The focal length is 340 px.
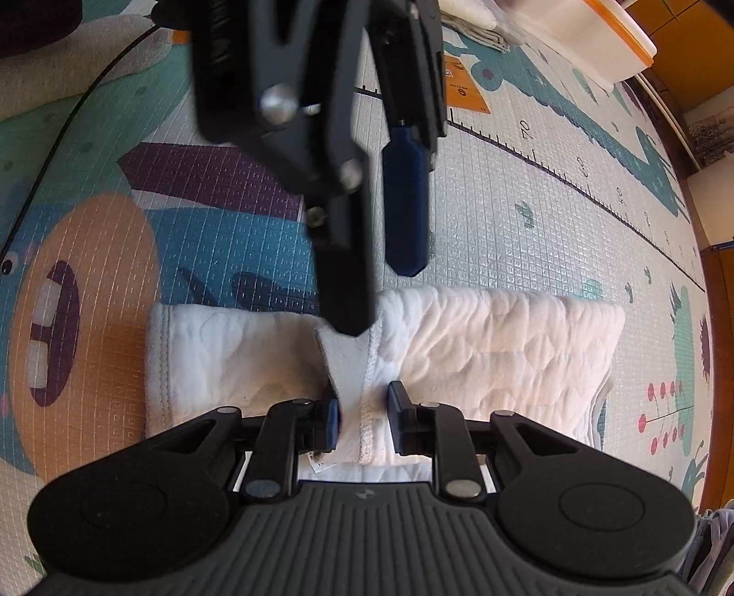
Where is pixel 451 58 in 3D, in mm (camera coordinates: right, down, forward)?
(96, -271, 286)

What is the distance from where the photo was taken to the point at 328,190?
8.0 cm

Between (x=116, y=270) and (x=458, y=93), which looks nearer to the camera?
(x=116, y=270)

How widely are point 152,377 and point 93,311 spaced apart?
0.068 metres

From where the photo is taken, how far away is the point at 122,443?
0.135 metres

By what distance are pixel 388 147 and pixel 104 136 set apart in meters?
0.193

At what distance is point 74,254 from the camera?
0.141 meters

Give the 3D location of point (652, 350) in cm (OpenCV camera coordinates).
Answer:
(37.8, 5.4, 32.3)

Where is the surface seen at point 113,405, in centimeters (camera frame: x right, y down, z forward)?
(-12.9, 5.0, 13.7)

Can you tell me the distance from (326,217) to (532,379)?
131 mm

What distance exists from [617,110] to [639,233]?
0.377 m

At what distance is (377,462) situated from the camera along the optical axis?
0.145m

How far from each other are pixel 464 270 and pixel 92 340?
0.769ft

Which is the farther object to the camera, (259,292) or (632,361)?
(632,361)

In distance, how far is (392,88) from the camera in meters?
0.113

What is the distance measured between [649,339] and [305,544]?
18.52 inches

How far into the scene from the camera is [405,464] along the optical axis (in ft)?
0.489

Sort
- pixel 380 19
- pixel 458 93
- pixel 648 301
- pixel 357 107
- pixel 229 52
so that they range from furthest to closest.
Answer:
pixel 648 301
pixel 458 93
pixel 357 107
pixel 380 19
pixel 229 52

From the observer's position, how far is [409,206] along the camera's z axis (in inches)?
5.02

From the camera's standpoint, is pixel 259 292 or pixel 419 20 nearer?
pixel 419 20

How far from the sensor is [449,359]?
0.493ft

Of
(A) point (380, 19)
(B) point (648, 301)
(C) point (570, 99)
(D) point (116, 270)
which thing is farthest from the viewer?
(C) point (570, 99)

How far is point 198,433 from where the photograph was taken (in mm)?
76
